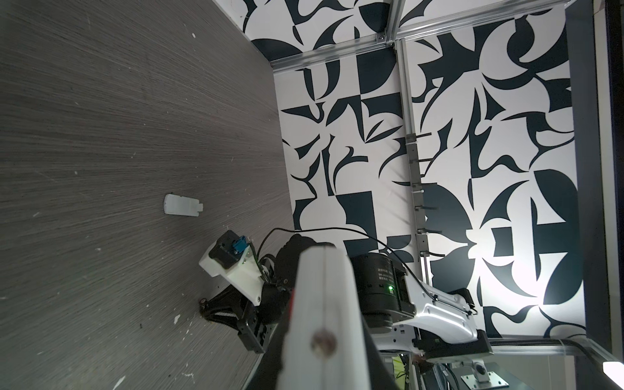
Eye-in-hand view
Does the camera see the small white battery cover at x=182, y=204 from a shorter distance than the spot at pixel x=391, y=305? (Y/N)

N

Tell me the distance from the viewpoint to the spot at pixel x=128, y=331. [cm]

Around 23.1 centimetres

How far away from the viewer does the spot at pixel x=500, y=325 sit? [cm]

Around 76.3 centimetres

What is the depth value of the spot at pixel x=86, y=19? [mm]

Around 226 millimetres

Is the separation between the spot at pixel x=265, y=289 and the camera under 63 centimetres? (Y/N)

Y

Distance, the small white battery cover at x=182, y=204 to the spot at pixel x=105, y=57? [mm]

Around 178 millimetres

